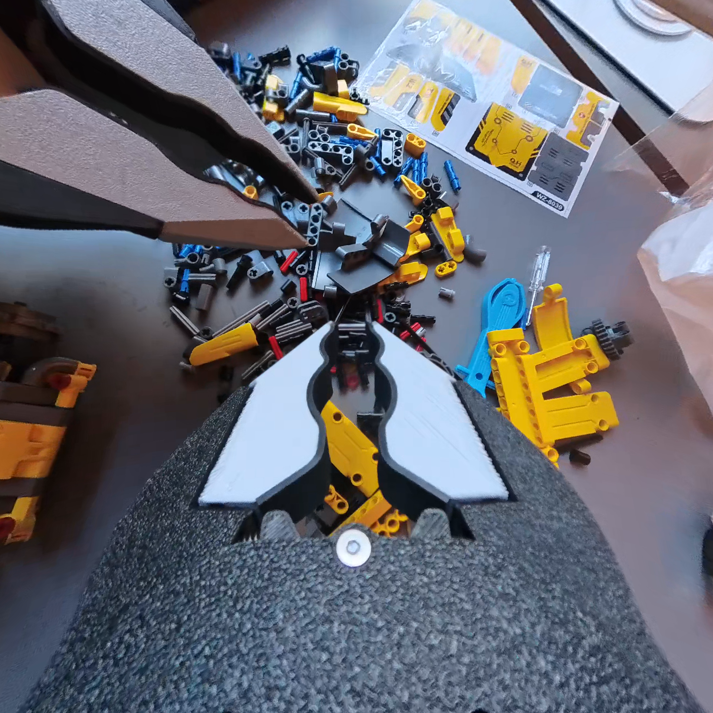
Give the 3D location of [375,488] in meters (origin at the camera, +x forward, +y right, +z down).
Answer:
(0.169, 0.011, 0.074)

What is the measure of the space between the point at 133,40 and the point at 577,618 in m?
0.178

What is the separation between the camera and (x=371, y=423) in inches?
7.06

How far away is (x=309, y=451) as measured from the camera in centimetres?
7.3

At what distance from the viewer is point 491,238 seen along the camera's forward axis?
0.707 feet

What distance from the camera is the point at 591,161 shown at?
0.777 feet

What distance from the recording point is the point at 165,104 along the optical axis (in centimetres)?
10.4

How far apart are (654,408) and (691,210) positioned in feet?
0.403

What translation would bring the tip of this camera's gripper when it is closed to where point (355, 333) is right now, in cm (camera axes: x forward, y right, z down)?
(3.1, 0.0, 0.0)

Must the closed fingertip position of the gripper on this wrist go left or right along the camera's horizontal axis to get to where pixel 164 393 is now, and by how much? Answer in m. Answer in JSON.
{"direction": "left", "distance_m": 0.112}

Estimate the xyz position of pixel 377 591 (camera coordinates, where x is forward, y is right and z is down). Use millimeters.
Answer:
(47, 3, 37)

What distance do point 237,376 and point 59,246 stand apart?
137 millimetres

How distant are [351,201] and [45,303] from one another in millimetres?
200

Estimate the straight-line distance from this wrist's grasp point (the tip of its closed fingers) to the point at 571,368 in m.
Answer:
0.145

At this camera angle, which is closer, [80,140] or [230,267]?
[80,140]

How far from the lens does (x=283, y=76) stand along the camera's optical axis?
225 millimetres

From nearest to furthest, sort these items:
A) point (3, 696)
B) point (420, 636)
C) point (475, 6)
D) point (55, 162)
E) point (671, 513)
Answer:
point (420, 636) < point (55, 162) < point (3, 696) < point (671, 513) < point (475, 6)

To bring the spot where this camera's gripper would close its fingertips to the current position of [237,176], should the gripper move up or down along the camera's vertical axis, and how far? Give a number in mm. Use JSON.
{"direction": "up", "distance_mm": 108}

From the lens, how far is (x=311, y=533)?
16.1cm

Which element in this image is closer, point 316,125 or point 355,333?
point 355,333

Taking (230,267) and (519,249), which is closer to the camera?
(230,267)

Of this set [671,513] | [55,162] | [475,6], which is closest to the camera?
[55,162]

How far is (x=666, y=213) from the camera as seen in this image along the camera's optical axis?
0.234m

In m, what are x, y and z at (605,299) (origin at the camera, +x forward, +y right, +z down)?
(0.214, 0.179, -0.041)

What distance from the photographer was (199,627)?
0.043 meters

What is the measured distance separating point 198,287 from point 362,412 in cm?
12.9

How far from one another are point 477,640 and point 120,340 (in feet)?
0.703
